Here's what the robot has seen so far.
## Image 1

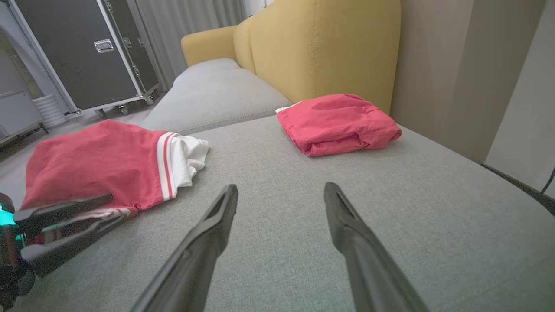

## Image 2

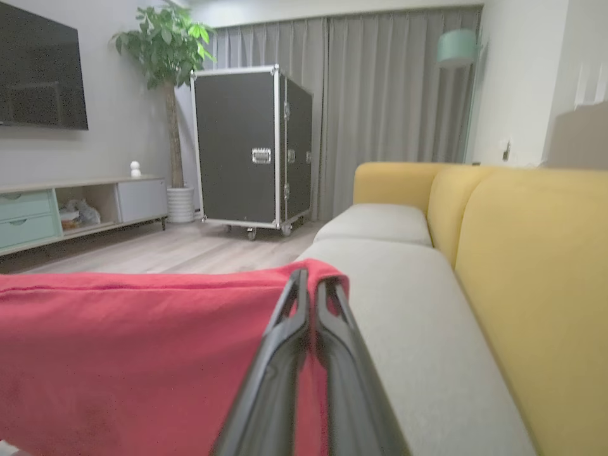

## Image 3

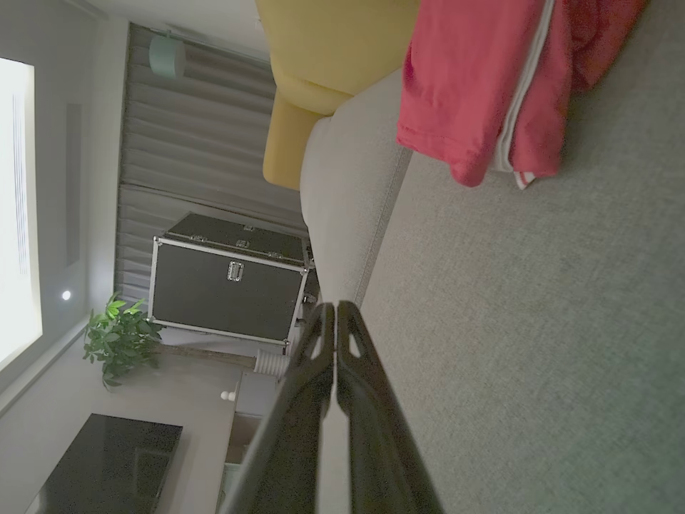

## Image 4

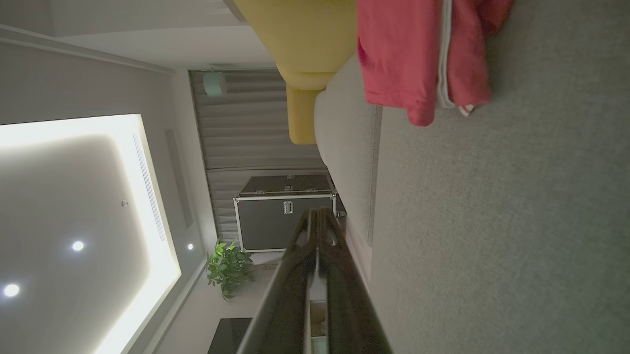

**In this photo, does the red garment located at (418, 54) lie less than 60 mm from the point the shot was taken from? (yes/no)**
No.

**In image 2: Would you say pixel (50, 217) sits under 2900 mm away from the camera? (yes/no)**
Yes.

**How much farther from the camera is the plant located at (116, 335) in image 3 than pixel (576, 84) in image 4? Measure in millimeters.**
2835

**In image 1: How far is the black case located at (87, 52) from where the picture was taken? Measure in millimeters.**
1976

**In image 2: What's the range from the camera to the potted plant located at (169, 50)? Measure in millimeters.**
2761

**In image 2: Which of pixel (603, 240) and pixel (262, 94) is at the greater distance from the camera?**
pixel (262, 94)

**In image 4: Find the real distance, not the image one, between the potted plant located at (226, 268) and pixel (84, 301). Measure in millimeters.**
1514

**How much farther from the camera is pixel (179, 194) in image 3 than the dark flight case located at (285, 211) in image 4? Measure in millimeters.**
727

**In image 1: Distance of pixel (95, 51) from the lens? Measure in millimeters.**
1989

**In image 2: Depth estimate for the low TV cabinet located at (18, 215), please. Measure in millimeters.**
1768

